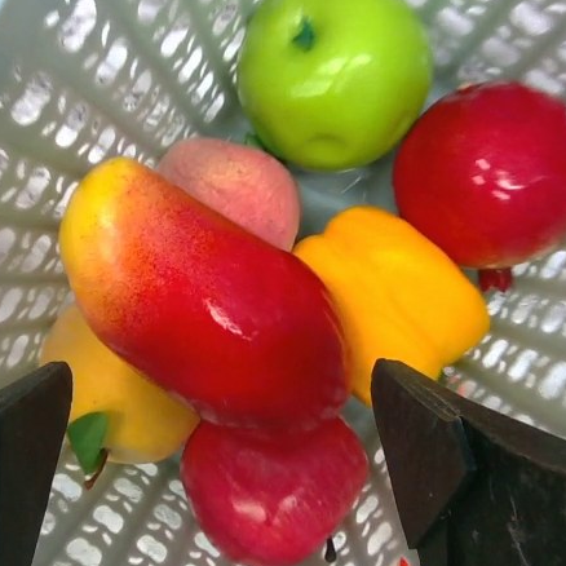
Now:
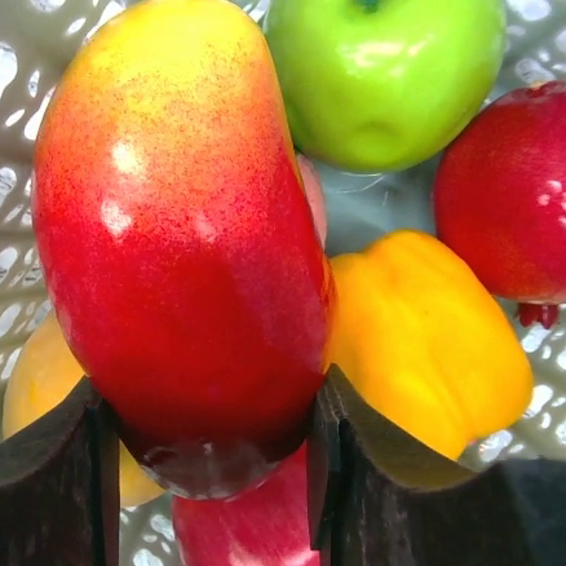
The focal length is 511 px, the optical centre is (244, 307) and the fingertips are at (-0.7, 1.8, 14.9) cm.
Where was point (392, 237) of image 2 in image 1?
[342, 214]
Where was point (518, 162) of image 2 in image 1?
[454, 148]
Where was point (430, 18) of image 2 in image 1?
[356, 48]
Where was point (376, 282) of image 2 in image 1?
[332, 252]
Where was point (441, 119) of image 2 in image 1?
[379, 124]
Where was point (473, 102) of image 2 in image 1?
[408, 107]
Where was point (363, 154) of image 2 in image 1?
[321, 158]
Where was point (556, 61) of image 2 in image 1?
[488, 65]
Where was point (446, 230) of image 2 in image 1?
[405, 209]
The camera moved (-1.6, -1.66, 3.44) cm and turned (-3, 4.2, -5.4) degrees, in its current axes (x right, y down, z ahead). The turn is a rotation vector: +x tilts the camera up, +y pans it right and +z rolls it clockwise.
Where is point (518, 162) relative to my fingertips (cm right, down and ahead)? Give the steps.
Match in image 1: (454, 148)
Lens distortion: small
Without the rotation = (454, 148) rotated by (3, -4.2, 5.4) degrees = (429, 142)
Disparity in x = 429 - 518 = -89 px
Pixels from centre = 429 - 244 = 185 px
Depth = (focal length * move right - pixels from centre * move ahead) / disparity = (511 * (-1.6) - 185 * 3.44) / (-89) = (-817.6 - 636.4) / (-89) = -1454 / (-89) = 16.3 cm
Right of the camera: about 8.9 cm
Down from the camera: about -4.7 cm
From the fingertips = (right, down, depth) - fingertips = (8.9, -4.7, 16.3) - (-0.7, 1.8, 14.9) = (9.6, -6.5, 1.4) cm
Is that point where the fingertips would close? no
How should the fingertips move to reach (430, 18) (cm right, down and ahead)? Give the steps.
Match in image 1: (356, 48)
Lens distortion: small
Without the rotation = (356, 48) rotated by (3, -4.2, 5.4) degrees = (345, 28)
Disparity in x = 345 - 430 = -85 px
Pixels from centre = 345 - 244 = 101 px
Depth = (focal length * move right - pixels from centre * move ahead) / disparity = (511 * (-1.6) - 101 * 3.44) / (-85) = (-817.6 - 347.44) / (-85) = -1165.04 / (-85) = 13.7 cm
Right of the camera: about 5.1 cm
Down from the camera: about -7.9 cm
From the fingertips = (right, down, depth) - fingertips = (5.1, -7.9, 13.7) - (-0.7, 1.8, 14.9) = (5.8, -9.7, -1.2) cm
Is that point where the fingertips would close? no
